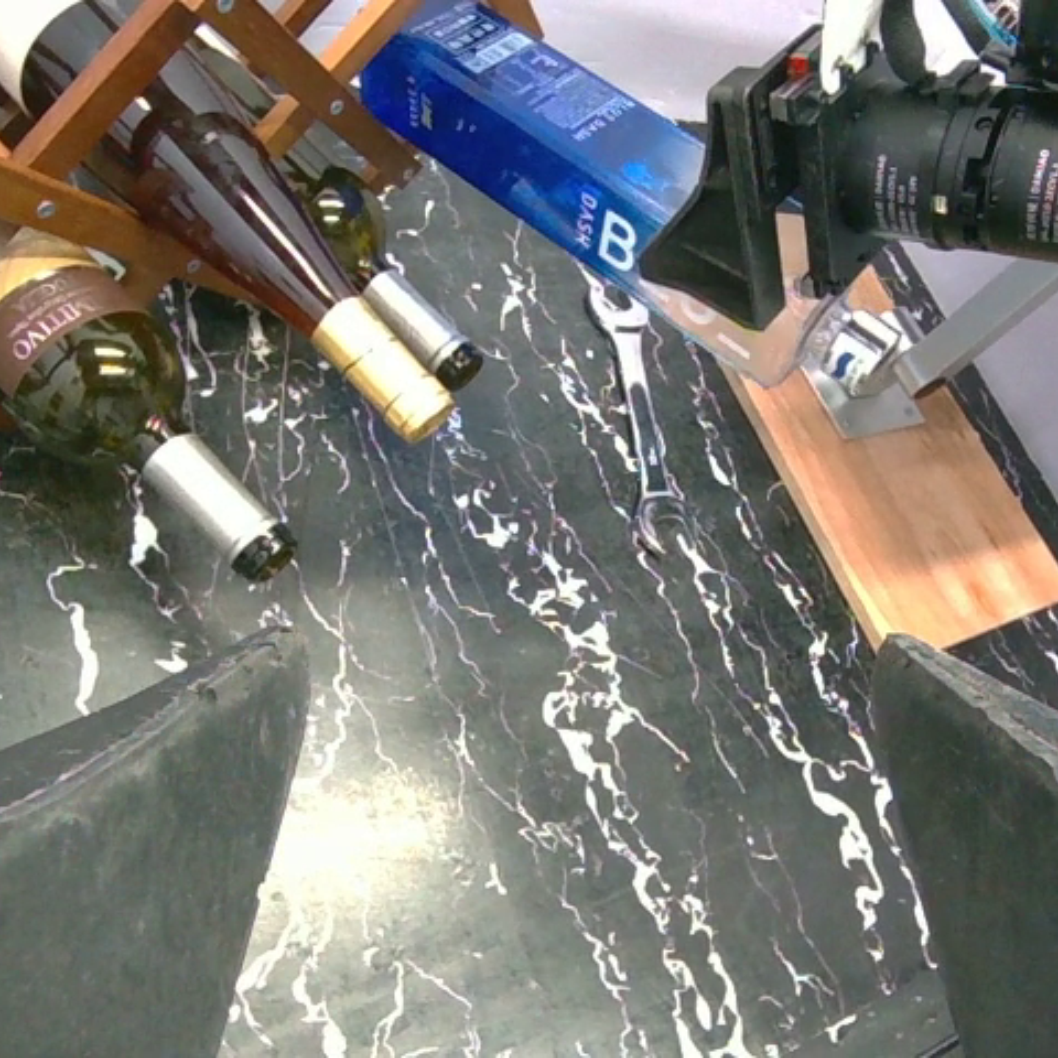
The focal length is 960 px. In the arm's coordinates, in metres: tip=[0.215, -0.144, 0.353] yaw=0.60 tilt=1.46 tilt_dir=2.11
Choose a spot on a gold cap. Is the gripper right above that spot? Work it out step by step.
Gold cap: pixel (355, 340)
Spot straight below the gripper: (262, 963)
Offset right in the image ~ -0.024 m, ignoring height (the point only appears right of the landing spot because of the viewpoint)
Offset up in the image ~ 0.224 m
Image right, in the arm's axes = (cos(yaw), sin(yaw)) = (cos(0.60), sin(0.60)) = (0.825, 0.565)
Image up, in the arm's axes = (-sin(yaw), cos(yaw)) = (-0.565, 0.825)
Move = offset right * image right + offset up * image up = -0.024 * (0.825, 0.565) + 0.224 * (-0.565, 0.825) = (-0.146, 0.171) m
Target = tip + move = (0.215, -0.144) + (-0.146, 0.171) = (0.069, 0.027) m
Distance to move = sqrt((-0.146)**2 + 0.171**2) = 0.225 m
Lined up (within 0.02 m)? 0.225 >= 0.02, so no
